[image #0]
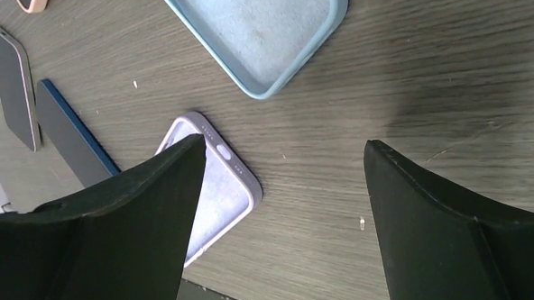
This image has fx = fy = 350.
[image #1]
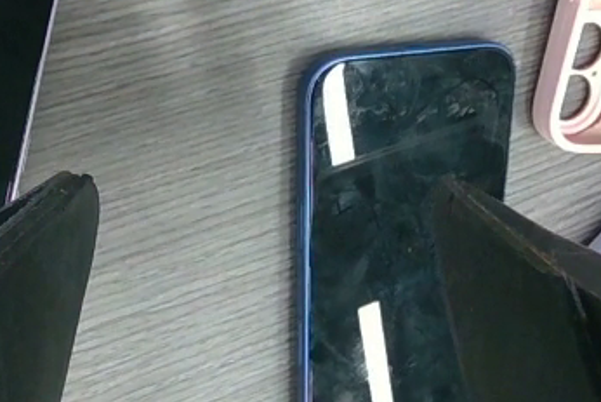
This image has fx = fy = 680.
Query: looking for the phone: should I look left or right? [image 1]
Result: right
